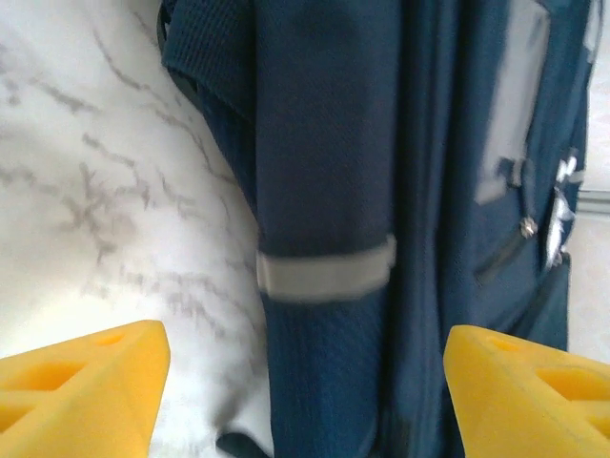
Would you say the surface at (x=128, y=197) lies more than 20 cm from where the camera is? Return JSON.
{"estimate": false}
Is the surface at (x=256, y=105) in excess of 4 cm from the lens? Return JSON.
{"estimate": true}
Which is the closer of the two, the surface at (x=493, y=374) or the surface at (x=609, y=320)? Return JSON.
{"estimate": "surface at (x=493, y=374)"}
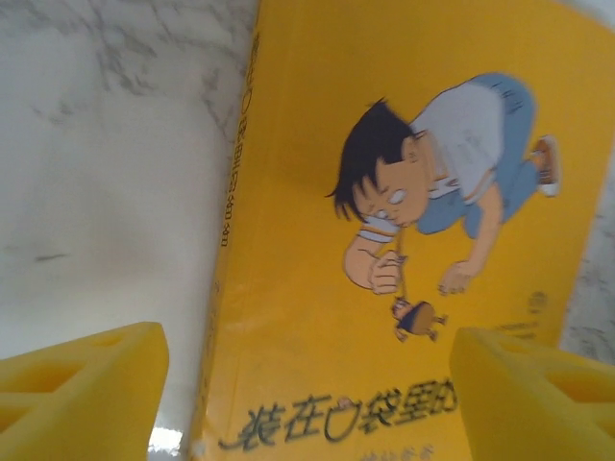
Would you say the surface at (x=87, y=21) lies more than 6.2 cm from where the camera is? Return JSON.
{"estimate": true}
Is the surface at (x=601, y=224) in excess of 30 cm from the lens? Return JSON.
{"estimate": false}
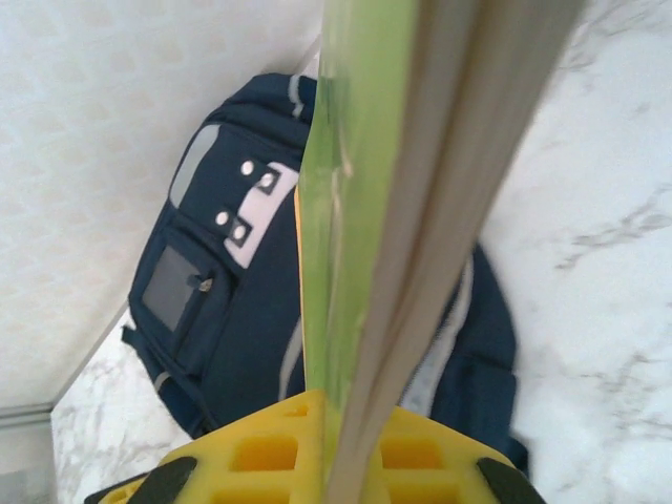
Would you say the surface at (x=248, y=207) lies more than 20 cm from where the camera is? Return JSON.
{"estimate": true}
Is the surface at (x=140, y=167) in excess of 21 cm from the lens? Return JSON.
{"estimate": true}
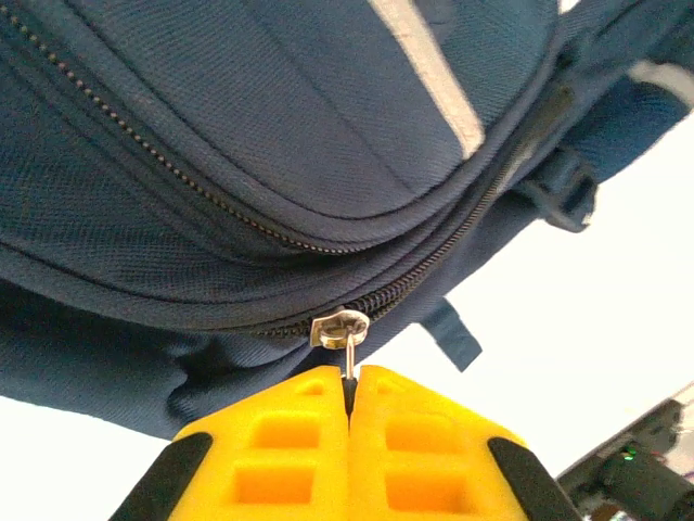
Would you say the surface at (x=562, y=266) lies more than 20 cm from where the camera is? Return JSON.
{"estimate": true}
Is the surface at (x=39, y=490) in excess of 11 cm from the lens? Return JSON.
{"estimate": true}
